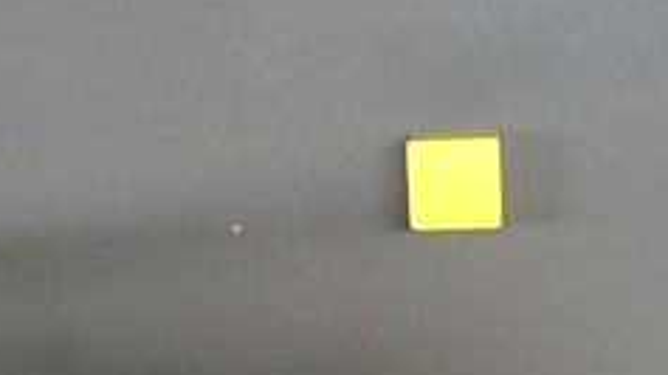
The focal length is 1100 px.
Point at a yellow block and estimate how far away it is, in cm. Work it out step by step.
Position in the image: (455, 170)
Endpoints: (455, 133), (455, 229)
Size in the image = 229 - 133 = 96 px
True size ≈ 5.1 cm
Depth = focal length · true size / size in the image = 1100 · 5.1 / 96 = 58.4 cm
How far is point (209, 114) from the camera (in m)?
0.631
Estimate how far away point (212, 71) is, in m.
0.627
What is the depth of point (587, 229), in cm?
63.6
